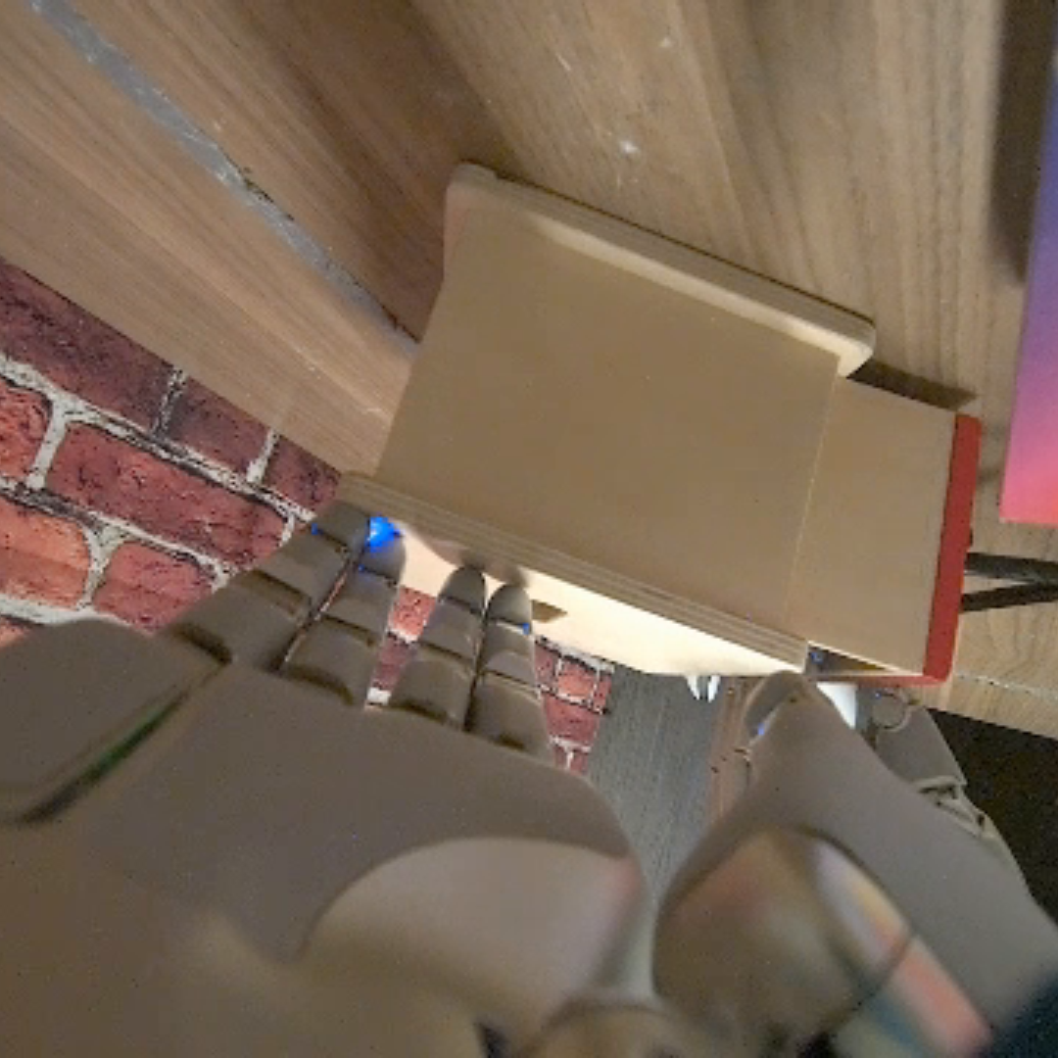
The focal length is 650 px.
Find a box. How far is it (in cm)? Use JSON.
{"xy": [633, 456], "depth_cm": 20.2}
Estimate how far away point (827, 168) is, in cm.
16.8
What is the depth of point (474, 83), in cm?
17.9
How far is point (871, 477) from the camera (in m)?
0.226
